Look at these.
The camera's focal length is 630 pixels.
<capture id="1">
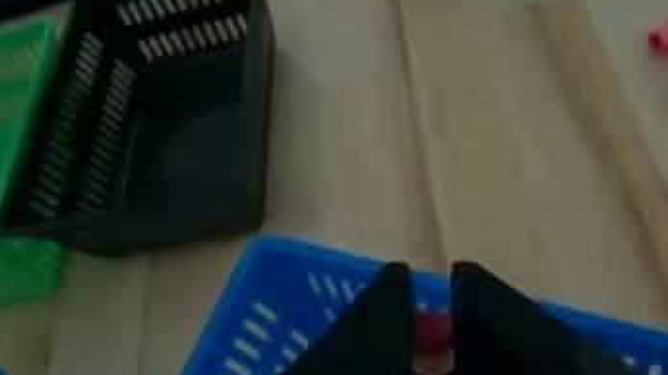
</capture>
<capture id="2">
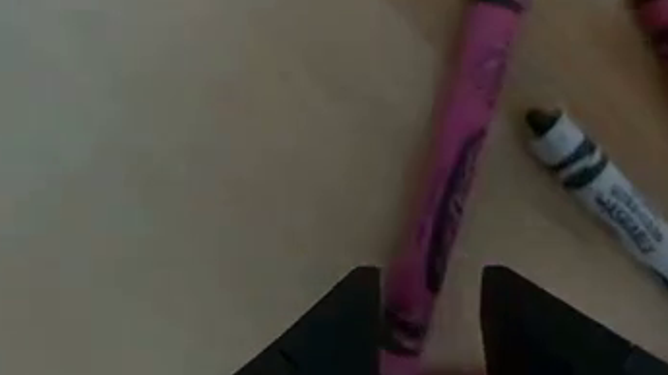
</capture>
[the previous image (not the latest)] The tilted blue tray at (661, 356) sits 161 mm from the camera.
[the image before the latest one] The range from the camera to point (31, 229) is 269 mm.
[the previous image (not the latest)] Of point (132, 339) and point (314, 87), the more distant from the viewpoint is point (314, 87).
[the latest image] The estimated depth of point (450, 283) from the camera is 115 mm.
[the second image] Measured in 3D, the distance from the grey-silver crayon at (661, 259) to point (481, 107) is 44 mm.
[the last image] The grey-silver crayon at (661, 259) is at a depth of 109 mm.
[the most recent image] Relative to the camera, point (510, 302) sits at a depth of 86 mm.
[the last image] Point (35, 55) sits 106 mm from the camera.
